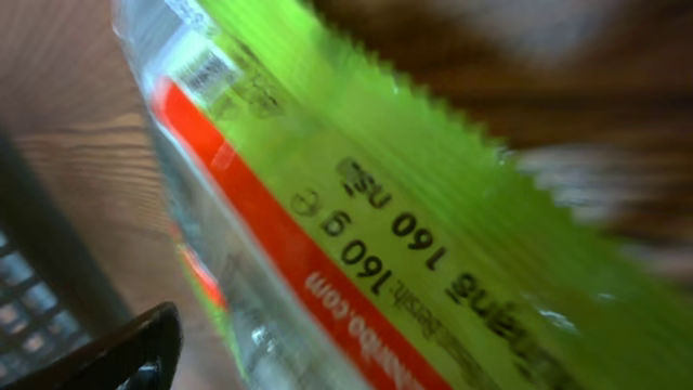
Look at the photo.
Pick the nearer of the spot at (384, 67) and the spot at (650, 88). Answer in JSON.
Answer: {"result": "spot at (650, 88)"}
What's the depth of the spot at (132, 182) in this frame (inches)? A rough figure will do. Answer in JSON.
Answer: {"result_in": 8}
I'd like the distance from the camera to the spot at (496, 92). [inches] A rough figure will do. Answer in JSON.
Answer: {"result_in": 3}
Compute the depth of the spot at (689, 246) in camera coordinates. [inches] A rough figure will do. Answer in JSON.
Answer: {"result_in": 3}
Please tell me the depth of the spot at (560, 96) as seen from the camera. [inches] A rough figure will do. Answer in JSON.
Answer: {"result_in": 3}
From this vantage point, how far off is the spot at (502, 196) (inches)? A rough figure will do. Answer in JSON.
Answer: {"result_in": 3}
